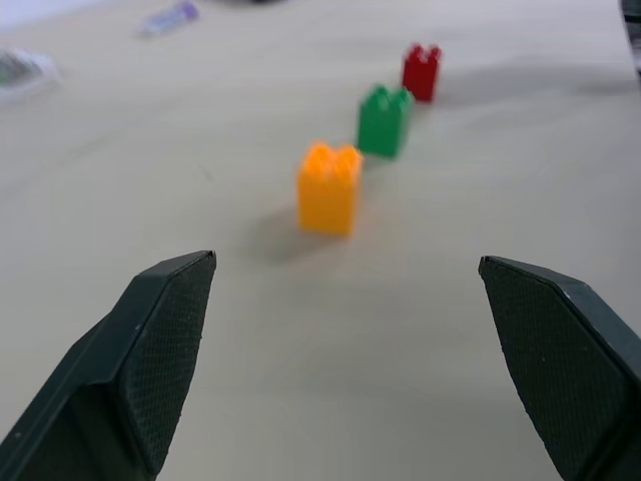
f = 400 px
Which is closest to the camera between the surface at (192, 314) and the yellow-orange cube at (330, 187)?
It's the surface at (192, 314).
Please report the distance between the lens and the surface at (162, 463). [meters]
Roughly 0.069 m.
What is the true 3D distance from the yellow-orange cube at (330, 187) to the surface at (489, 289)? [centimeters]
Looks like 11.9 cm.
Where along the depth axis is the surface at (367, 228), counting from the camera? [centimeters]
The depth is 22.2 cm.
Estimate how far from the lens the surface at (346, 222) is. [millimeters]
Around 215 mm.
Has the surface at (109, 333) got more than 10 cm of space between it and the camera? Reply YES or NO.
NO.
